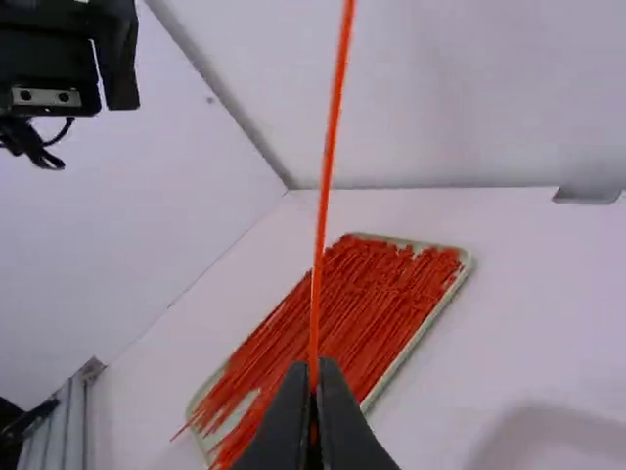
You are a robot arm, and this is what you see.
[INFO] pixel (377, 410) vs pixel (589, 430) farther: pixel (377, 410)
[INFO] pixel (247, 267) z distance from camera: 32.3 inches
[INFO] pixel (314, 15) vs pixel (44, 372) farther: pixel (44, 372)
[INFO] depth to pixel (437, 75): 19.5 inches
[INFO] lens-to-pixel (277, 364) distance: 19.8 inches
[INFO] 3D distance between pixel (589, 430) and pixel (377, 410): 7.0 inches
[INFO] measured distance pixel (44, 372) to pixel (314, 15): 34.5 inches
